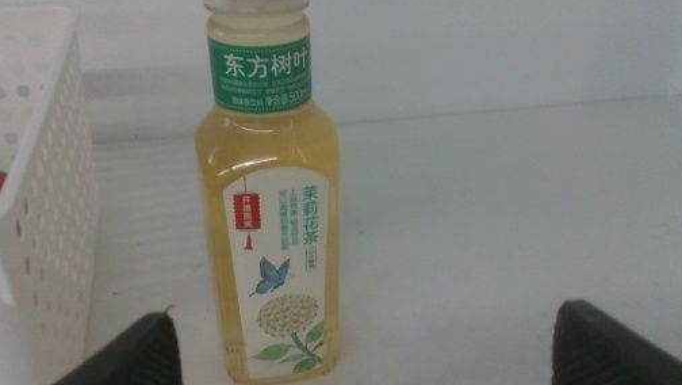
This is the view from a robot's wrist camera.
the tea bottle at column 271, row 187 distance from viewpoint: 245mm
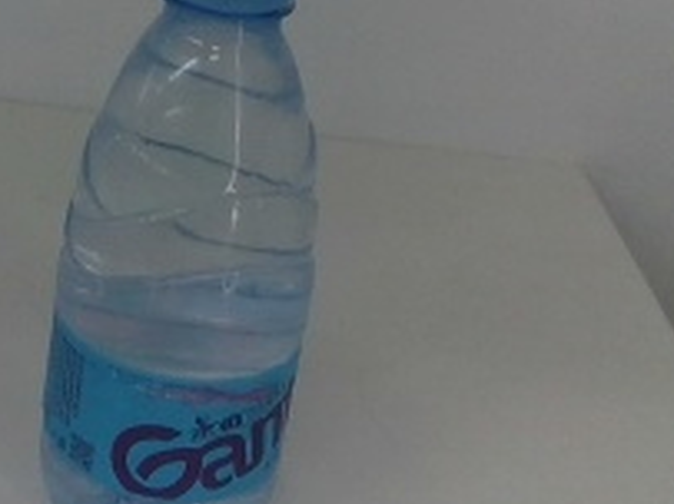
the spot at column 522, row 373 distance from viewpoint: 525mm
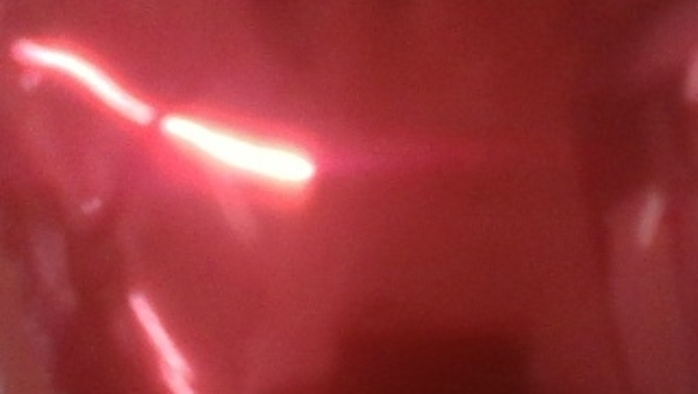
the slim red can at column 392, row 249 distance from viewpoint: 205mm
